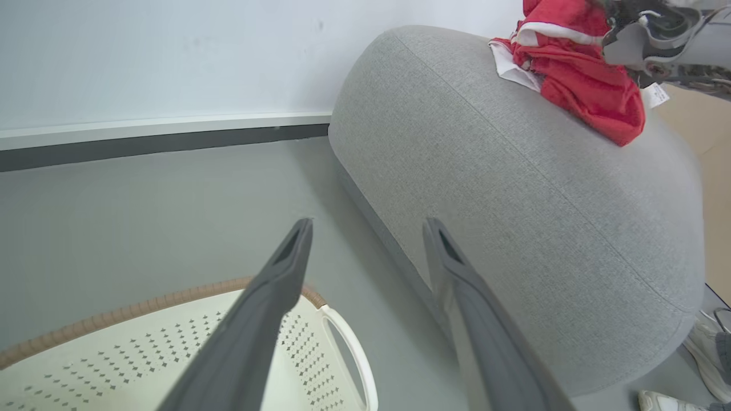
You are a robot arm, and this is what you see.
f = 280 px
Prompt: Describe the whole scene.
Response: A grey, rounded upholstered piece sits on a grey floor near a pale wall, with a red and white piece of fabric on top of it and another robotic gripper at the fabric. A white perforated basket with a tan rim is at the lower left. Two dark gripper fingers reach in from the bottom of the view.

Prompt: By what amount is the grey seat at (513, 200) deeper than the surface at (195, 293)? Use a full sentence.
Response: Seen from the camera, the grey seat at (513, 200) lies further off than the surface at (195, 293) by about 0.049 metres.

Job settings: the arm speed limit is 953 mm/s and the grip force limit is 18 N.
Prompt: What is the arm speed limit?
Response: The arm speed limit is 953 mm/s.

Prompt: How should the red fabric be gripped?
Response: Gently pinch a loose fold.

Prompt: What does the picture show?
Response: A robot gripper's view of a white perforated basket and a grey upholstered piece with red and white fabric on it.

